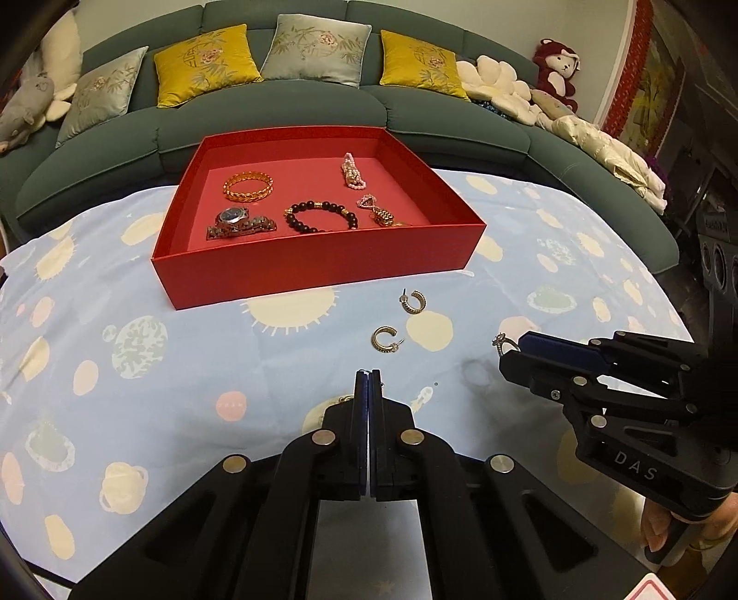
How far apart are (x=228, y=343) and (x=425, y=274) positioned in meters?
0.16

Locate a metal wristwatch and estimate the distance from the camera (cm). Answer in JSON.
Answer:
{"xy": [240, 224], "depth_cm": 21.9}

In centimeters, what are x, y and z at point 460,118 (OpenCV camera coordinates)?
(32.5, -69.7, 83.4)

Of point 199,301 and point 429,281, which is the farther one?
point 429,281

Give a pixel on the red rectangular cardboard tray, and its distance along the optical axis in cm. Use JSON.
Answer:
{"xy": [318, 263], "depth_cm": 18.5}

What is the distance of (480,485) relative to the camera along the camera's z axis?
6.6 cm

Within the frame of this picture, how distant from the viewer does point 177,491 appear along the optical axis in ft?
0.34

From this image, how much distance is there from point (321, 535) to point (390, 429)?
79mm

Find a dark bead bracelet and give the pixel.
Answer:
(321,215)

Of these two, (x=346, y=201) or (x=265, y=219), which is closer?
(x=265, y=219)

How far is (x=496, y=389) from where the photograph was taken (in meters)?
0.17

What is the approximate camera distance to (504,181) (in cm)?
41.9

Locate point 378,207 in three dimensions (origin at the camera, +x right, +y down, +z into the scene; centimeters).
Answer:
(0.9, -10.8, 28.6)

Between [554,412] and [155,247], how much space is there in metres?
0.29

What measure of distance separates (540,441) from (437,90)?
4.395ft

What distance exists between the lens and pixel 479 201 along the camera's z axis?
0.34 meters

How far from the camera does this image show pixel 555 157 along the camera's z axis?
87.5 cm

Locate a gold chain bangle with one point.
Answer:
(248,187)

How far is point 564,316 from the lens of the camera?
0.758 feet

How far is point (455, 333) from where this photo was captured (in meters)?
0.20

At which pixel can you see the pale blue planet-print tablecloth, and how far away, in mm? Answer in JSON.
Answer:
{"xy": [139, 369], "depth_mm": 138}

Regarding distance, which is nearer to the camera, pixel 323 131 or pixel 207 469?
pixel 207 469
